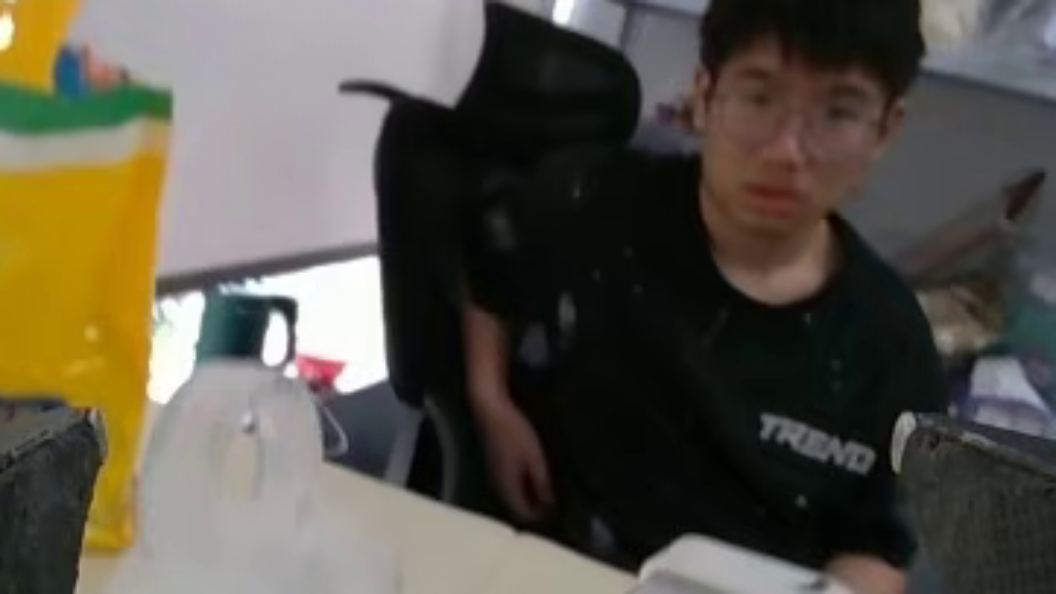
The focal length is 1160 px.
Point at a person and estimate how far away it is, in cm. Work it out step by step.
Location: (776, 343)
Edges: (460, 312), (906, 282)
Span in the image = sqrt((906 - 460)^2 + (312 - 282)^2) = 447 px
Physical span ≈ 43.7 cm
Depth = focal length * physical span / span in the image = 1160 * 43.7 / 447 = 113.4 cm
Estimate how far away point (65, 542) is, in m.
0.092
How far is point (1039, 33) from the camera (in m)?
1.412
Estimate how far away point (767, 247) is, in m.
1.030
